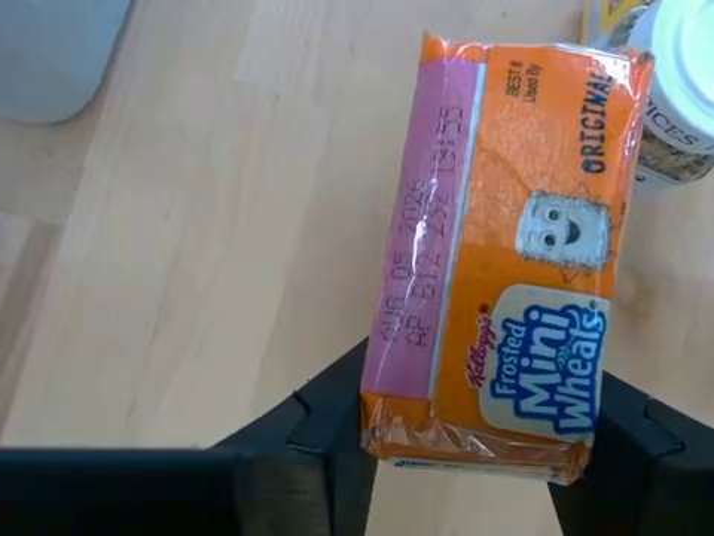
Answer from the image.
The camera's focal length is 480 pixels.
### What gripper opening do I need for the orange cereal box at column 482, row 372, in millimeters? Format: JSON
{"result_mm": 34}

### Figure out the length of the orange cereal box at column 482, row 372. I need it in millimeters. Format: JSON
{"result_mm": 67}

